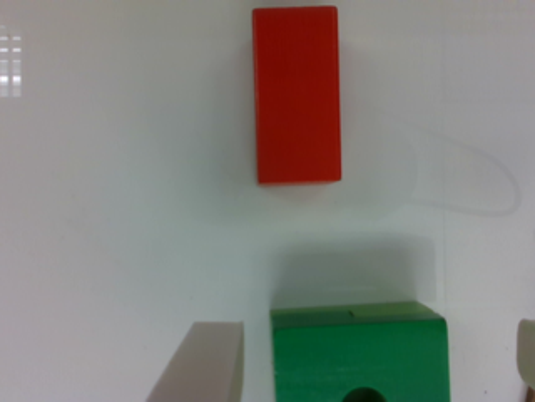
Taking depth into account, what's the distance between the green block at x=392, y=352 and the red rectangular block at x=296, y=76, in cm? 10
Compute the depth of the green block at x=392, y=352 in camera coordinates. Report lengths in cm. 17
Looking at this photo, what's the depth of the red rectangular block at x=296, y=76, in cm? 17
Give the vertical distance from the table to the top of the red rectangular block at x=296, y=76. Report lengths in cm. 3
